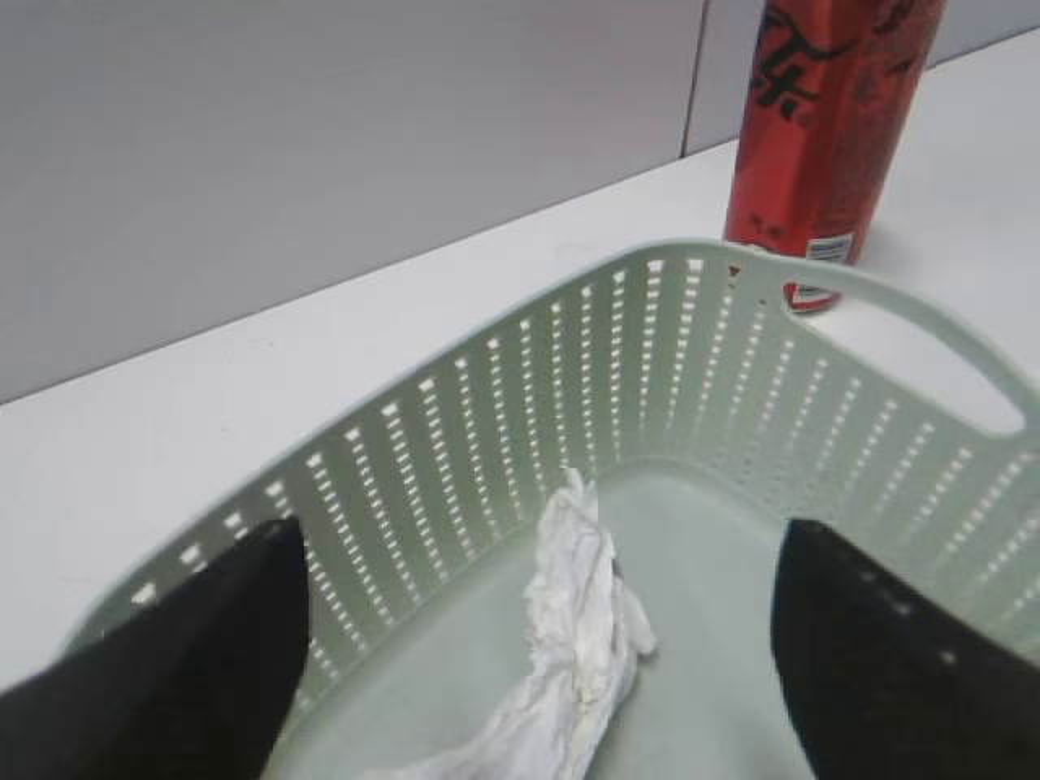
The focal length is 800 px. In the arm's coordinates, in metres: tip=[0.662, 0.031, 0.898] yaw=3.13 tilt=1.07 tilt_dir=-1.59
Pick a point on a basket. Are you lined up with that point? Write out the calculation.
Basket: pixel (667, 374)
Going straight down, the gripper lands: below the image
Error right in the image ~ 0.049 m
Error up in the image ~ 0.128 m
Image right, in the arm's axes = (cos(yaw), sin(yaw)) = (cos(3.13), sin(3.13)) = (-1.000, 0.012)
Image up, in the arm's axes = (-sin(yaw), cos(yaw)) = (-0.012, -1.000)
Move = error right * image right + error up * image up = 0.049 * (-1.000, 0.012) + 0.128 * (-0.012, -1.000) = (-0.051, -0.127) m
New position = tip + move = (0.662, 0.031) + (-0.051, -0.127) = (0.611, -0.096) m
Length of the move = sqrt((-0.051)**2 + (-0.127)**2) = 0.137 m
Lined up (within 0.02 m)? 0.137 >= 0.02, so no
